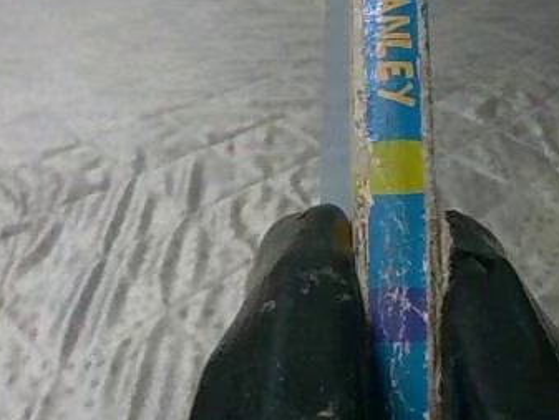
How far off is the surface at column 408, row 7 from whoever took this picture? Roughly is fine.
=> 9 cm
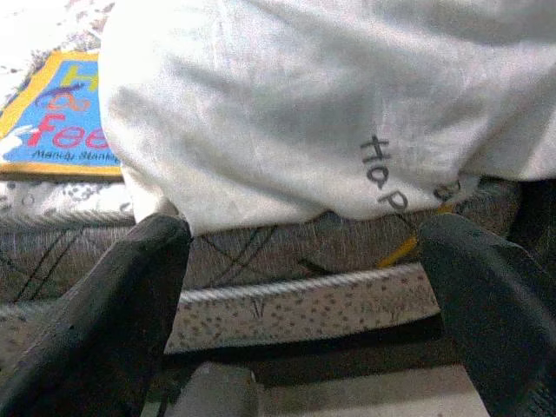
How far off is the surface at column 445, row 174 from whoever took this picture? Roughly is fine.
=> 21 cm
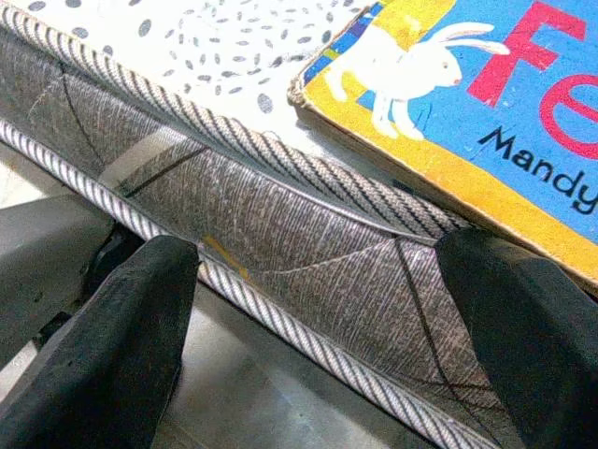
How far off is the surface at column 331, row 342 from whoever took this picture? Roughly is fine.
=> 14 cm
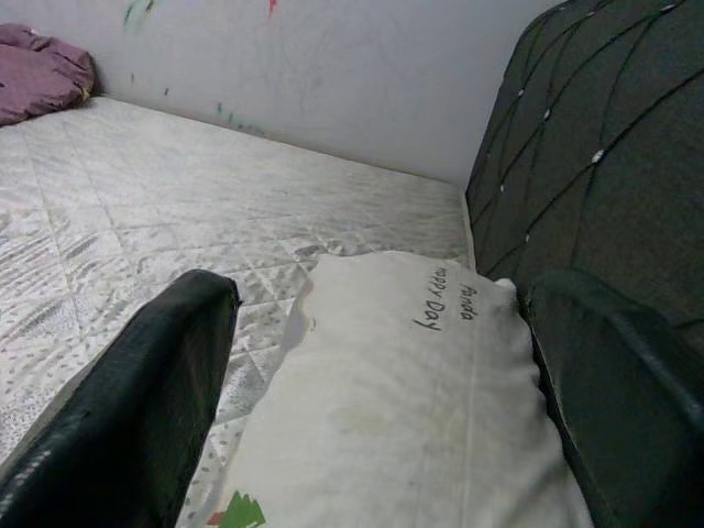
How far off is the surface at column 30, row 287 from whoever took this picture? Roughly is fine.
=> 66 cm
